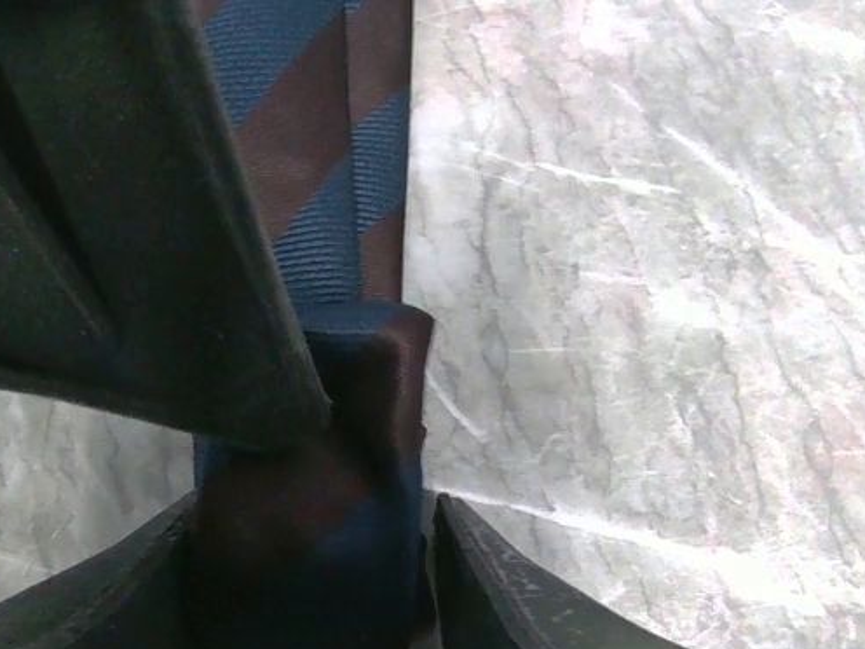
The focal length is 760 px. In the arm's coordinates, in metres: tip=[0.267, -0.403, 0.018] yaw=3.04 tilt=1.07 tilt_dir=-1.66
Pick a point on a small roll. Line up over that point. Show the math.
Small roll: pixel (313, 585)
Going straight down, the gripper lands at: (324, 511)
Gap right in the image ≈ -0.001 m
Gap up in the image ≈ -0.014 m
Image right, in the arm's axes = (cos(yaw), sin(yaw)) = (cos(3.04), sin(3.04)) = (-0.995, 0.101)
Image up, in the arm's axes = (-sin(yaw), cos(yaw)) = (-0.101, -0.995)
Move = gap right * image right + gap up * image up = -0.001 * (-0.995, 0.101) + (-0.014) * (-0.101, -0.995) = (0.002, 0.014) m
Goal = tip + move = (0.267, -0.403) + (0.002, 0.014) = (0.269, -0.389) m
Distance to move = sqrt(0.002^2 + 0.014^2) = 0.014 m
Already lined up (within 0.02 m)? 0.014 < 0.02, so yes
